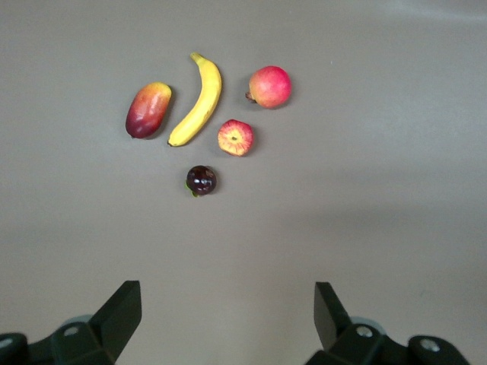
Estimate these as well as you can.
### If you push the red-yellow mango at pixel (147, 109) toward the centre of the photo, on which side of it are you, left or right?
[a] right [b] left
[b] left

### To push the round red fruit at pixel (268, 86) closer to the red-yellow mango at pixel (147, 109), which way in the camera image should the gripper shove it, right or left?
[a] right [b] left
[b] left

